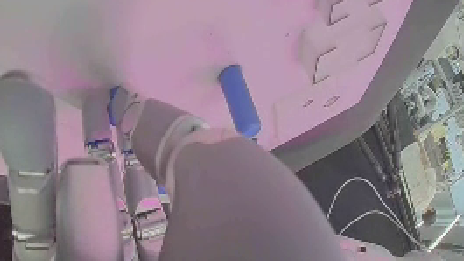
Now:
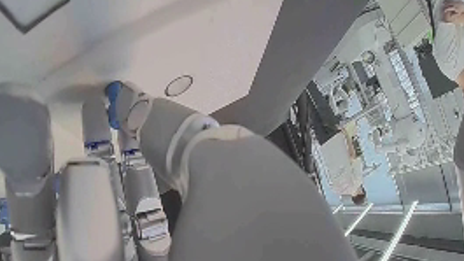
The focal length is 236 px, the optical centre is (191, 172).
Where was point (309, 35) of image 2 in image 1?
[397, 65]
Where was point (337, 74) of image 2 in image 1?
[422, 71]
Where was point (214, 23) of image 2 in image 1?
[354, 71]
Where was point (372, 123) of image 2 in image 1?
[460, 124]
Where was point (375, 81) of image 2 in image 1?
[462, 78]
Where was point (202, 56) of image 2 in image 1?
[344, 86]
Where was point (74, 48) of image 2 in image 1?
[305, 85]
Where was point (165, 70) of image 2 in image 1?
[328, 94]
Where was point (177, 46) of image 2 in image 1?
[337, 83]
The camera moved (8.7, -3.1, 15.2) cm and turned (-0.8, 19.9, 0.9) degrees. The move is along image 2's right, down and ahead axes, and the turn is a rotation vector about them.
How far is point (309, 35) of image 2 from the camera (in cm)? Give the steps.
In image 1: (397, 65)
Lens distortion: too large to triangulate
Estimated depth ~ 20.8 cm
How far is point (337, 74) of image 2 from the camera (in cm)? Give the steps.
In image 1: (422, 71)
Lens distortion: too large to triangulate
Estimated depth ~ 324.4 cm
